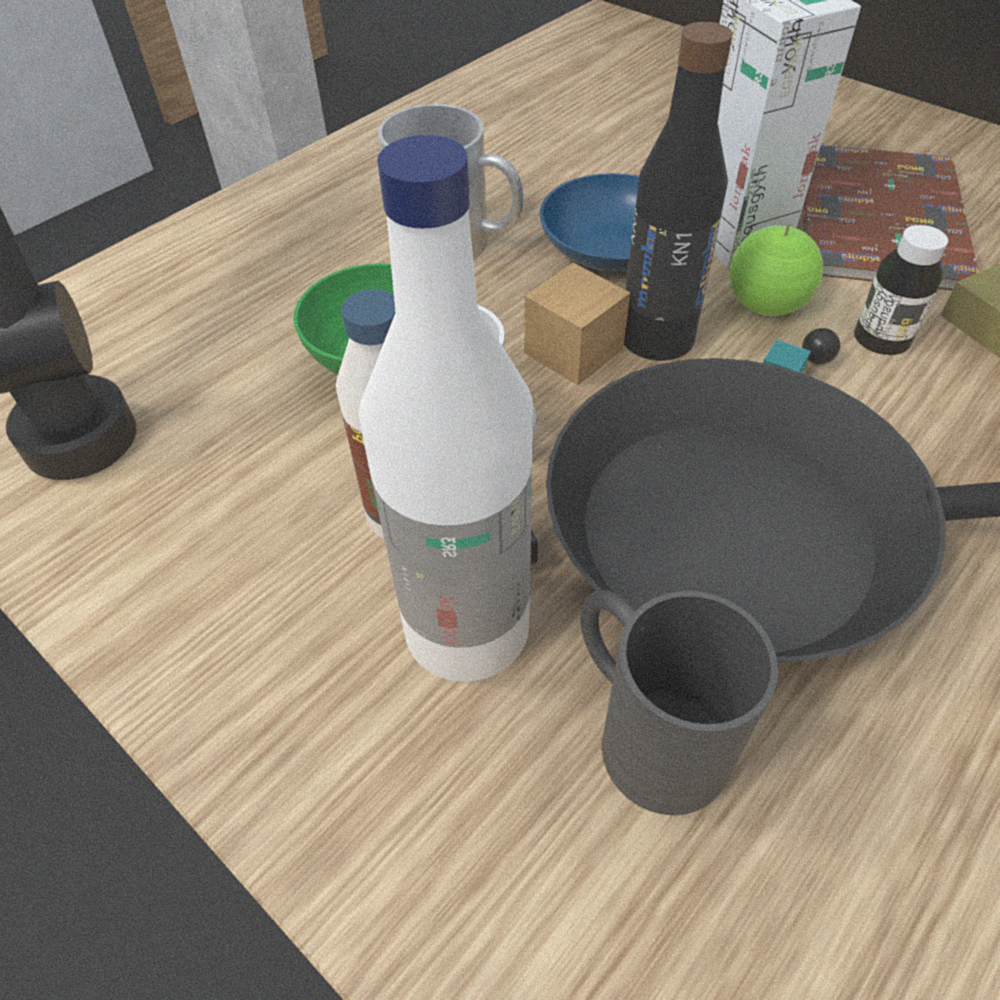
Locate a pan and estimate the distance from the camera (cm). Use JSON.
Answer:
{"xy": [754, 501], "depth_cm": 56.2}

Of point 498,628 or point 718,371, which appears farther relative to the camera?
point 718,371

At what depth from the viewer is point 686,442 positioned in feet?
1.96

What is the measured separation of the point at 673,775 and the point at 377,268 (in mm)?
455

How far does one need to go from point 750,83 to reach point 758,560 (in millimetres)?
364

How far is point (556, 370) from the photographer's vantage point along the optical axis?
0.65 m

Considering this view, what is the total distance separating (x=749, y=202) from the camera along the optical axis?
2.246 feet

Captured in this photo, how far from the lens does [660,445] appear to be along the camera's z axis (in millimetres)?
596

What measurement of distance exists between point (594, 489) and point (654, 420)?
2.88 inches

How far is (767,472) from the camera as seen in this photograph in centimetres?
57.8

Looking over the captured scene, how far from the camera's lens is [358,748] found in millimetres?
463

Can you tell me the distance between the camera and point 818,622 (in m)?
0.50

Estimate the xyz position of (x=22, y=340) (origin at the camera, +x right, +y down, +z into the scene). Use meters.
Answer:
(-0.292, -0.098, 0.512)

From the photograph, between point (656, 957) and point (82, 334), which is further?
point (82, 334)

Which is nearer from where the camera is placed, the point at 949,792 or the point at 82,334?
the point at 949,792

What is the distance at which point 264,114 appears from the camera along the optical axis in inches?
59.48

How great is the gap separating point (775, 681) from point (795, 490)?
232 millimetres

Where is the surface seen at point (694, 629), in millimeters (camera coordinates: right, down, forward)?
(97, 65, 418)

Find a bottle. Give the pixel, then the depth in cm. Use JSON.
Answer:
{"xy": [679, 204], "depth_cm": 55.3}
